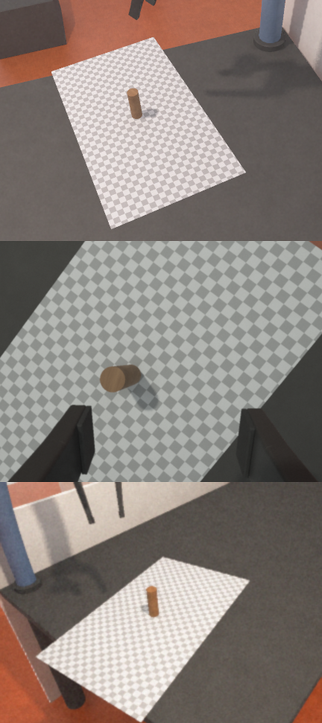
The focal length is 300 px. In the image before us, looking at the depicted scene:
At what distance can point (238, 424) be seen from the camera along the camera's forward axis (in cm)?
39.0

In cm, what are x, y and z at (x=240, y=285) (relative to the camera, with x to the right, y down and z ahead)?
(10.3, -9.9, 38.7)

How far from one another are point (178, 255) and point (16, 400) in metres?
0.30

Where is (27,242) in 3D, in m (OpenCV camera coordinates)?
(-0.190, -0.170, 0.427)

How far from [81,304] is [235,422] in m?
0.26

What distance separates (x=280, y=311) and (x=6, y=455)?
0.43m

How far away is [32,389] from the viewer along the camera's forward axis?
428 millimetres

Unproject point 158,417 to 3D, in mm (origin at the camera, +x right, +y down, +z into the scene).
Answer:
(-4, 76, 404)

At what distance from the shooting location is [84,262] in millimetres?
415

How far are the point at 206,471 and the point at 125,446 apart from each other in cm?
11.3

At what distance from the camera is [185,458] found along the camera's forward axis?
400 millimetres

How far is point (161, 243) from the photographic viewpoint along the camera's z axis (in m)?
0.40

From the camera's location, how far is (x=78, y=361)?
0.42m

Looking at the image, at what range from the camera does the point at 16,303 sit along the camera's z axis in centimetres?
43.0

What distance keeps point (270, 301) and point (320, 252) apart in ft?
0.28

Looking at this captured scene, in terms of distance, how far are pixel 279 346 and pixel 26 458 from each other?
0.38m

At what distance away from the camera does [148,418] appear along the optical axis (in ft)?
1.33

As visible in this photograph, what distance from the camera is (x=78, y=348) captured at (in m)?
0.42
